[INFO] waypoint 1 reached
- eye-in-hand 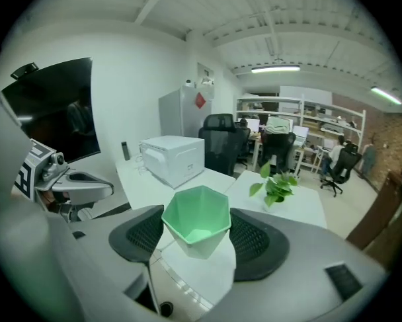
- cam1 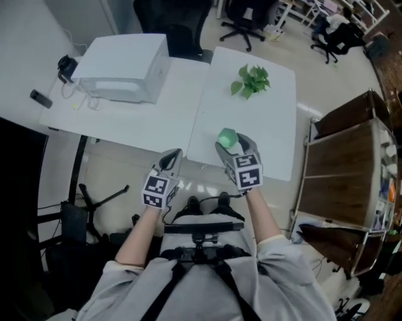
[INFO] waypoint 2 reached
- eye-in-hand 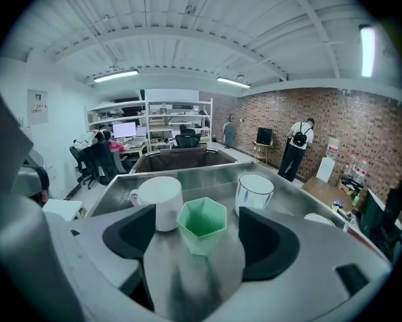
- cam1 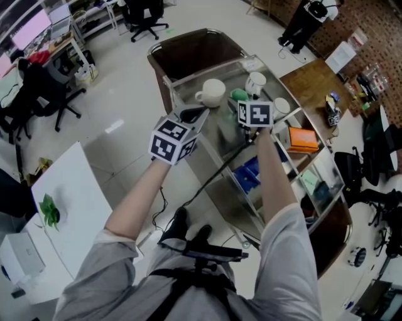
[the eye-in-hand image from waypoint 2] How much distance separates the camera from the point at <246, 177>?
228 mm
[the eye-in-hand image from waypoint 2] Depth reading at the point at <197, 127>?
3137 mm
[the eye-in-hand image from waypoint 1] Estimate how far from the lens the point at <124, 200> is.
1158 mm
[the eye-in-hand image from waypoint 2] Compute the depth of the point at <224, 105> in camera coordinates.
4940 mm
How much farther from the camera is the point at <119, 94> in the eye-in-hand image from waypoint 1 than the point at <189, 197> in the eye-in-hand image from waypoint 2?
523 mm
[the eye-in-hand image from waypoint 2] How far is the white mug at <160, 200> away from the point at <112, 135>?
3102 mm
